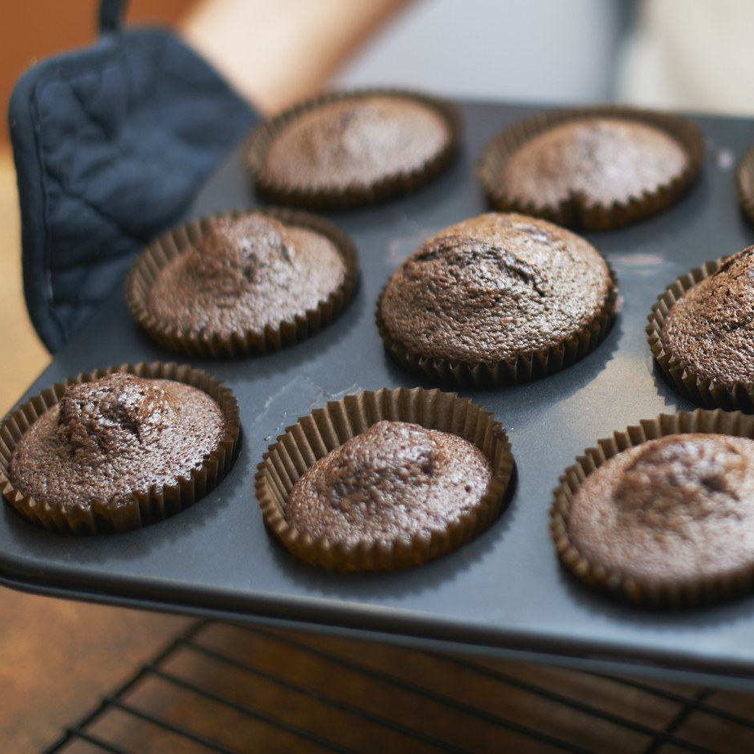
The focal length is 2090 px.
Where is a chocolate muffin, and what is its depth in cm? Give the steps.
Position in the image: (383, 479)
Endpoints: (261, 503), (510, 455)
Size in the image = √((510 − 261)² + (503 − 455)²) = 254 px
Actual size ≈ 6.9 cm
Depth = focal length × actual size / size in the image = 2090 × 6.9 / 254 = 56.8 cm
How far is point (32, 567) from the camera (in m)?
0.561
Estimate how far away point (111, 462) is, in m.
0.576
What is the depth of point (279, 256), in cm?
65.1
